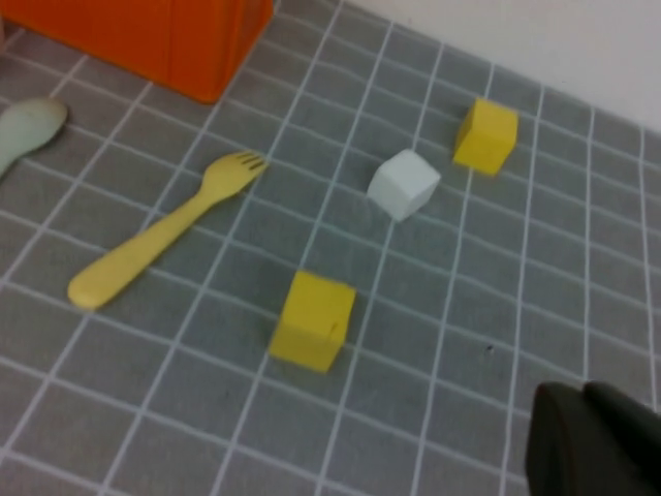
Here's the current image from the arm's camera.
length estimate for the yellow cube at column 311, row 333 = 4.8 cm
the yellow cube at column 311, row 333 width across = 3.4 cm
